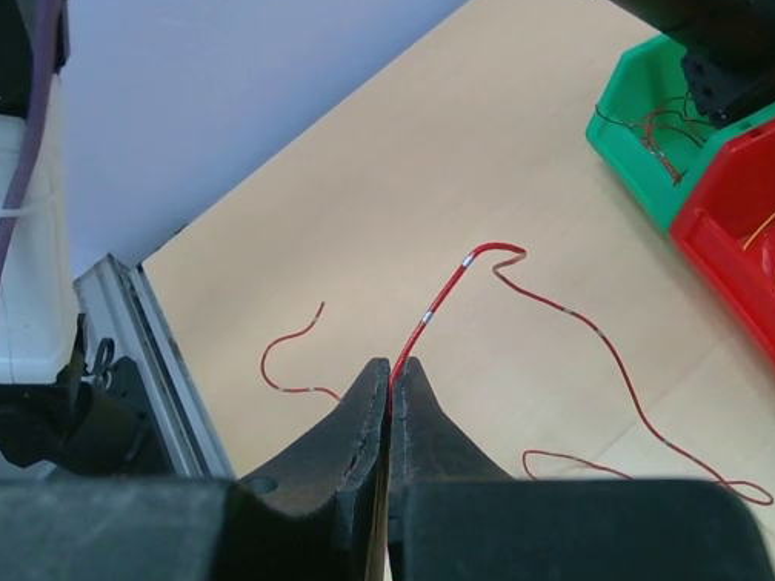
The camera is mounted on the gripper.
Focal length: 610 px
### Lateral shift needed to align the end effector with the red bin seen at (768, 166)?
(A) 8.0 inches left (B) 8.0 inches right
B

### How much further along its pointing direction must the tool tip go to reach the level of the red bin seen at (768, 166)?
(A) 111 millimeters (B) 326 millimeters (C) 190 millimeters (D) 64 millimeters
C

